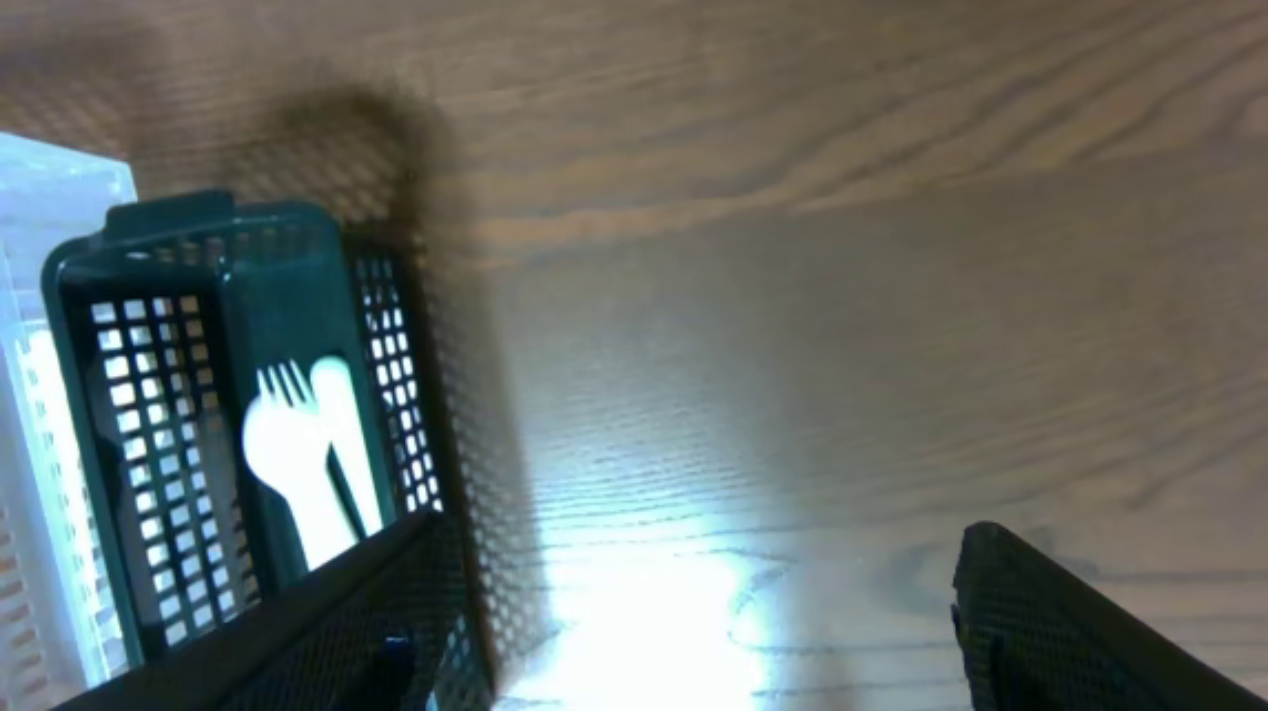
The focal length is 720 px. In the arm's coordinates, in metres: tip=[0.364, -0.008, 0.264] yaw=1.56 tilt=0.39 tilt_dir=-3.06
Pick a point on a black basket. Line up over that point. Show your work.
Black basket: pixel (213, 289)
Where the gripper would land: (724, 358)
Error right in the picture ≈ -0.265 m
Error up in the picture ≈ 0.033 m
Picture right, in the arm's axes = (cos(yaw), sin(yaw)) = (cos(1.56), sin(1.56)) = (0.011, 1.000)
Picture up, in the arm's axes = (-sin(yaw), cos(yaw)) = (-1.000, 0.011)
Move = error right × picture right + error up × picture up = -0.265 × (0.011, 1.000) + 0.033 × (-1.000, 0.011) = (-0.036, -0.265) m
New position = tip + move = (0.364, -0.008) + (-0.036, -0.265) = (0.328, -0.273) m
Distance to move = √((-0.036)² + (-0.265)²) = 0.267 m
Lined up before the move (within 0.02 m)? 0.267 ≥ 0.02, so no
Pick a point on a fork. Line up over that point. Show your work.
Fork: pixel (282, 430)
Where the gripper would land: (724, 358)
Error right in the picture ≈ -0.230 m
Error up in the picture ≈ -0.040 m
Picture right, in the arm's axes = (cos(yaw), sin(yaw)) = (cos(1.56), sin(1.56)) = (0.011, 1.000)
Picture up, in the arm's axes = (-sin(yaw), cos(yaw)) = (-1.000, 0.011)
Move = error right × picture right + error up × picture up = -0.230 × (0.011, 1.000) + (-0.040) × (-1.000, 0.011) = (0.037, -0.230) m
New position = tip + move = (0.364, -0.008) + (0.037, -0.230) = (0.401, -0.238) m
Distance to move = √(0.037² + (-0.230)²) = 0.233 m
Lined up before the move (within 0.02 m)? 0.233 ≥ 0.02, so no
